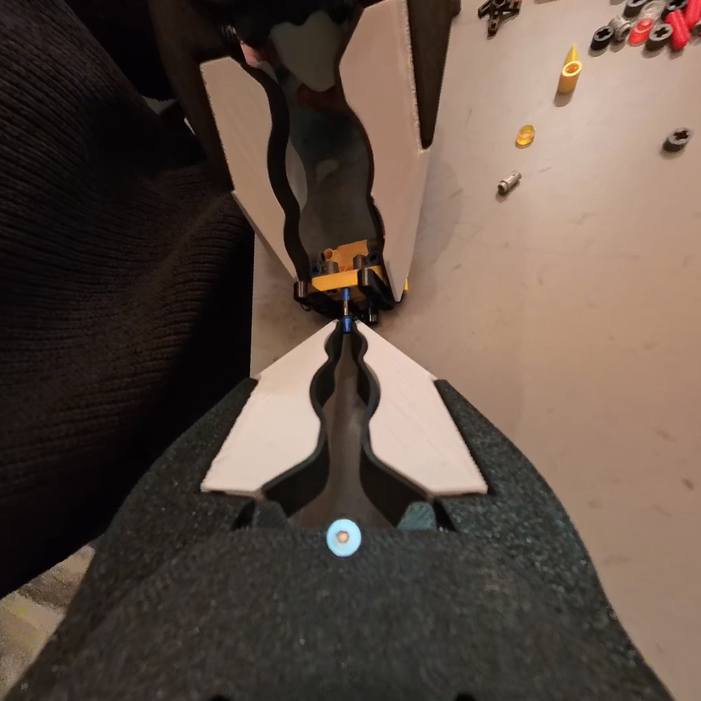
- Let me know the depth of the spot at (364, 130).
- Roughly 108 mm from the viewpoint.
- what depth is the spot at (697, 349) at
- 110 mm from the camera.
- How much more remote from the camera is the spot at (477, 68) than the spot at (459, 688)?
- by 122 mm
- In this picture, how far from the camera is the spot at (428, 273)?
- The spot at (428, 273) sits about 155 mm away.
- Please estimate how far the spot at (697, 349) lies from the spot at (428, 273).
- ~107 mm
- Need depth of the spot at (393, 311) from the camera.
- The camera is 159 mm from the spot at (393, 311).
